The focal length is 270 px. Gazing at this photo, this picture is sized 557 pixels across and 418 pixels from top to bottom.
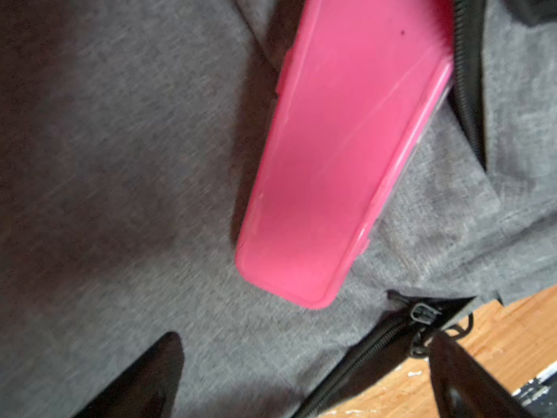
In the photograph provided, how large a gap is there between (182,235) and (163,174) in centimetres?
2.8

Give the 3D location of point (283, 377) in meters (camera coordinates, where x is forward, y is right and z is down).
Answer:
(0.158, 0.004, 0.087)

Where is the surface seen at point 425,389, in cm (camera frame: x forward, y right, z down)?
(22.1, 12.0, 13.6)

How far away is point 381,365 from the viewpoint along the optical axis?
16.2 centimetres

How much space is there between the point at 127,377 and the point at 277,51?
0.107m

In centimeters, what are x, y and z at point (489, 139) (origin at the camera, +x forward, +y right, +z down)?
(9.5, 7.9, -2.5)

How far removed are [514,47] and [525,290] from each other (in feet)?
0.441

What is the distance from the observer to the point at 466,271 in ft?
0.440

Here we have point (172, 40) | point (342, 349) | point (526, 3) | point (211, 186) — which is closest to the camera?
point (526, 3)

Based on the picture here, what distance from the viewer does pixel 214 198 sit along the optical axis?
131mm

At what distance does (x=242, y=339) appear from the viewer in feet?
0.495

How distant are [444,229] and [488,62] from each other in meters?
0.062

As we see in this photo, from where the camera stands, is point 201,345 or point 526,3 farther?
point 201,345

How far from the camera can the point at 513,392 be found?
8.85 inches

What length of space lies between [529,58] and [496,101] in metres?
0.015

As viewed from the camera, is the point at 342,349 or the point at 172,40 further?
the point at 342,349

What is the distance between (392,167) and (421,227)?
0.037m

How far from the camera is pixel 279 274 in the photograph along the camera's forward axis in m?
0.125

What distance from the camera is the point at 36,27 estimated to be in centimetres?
9.9

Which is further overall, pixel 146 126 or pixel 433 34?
pixel 146 126

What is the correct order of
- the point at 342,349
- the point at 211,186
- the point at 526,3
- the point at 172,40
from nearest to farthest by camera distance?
the point at 526,3, the point at 172,40, the point at 211,186, the point at 342,349

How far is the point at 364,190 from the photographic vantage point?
0.103 metres

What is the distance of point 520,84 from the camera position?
0.085m
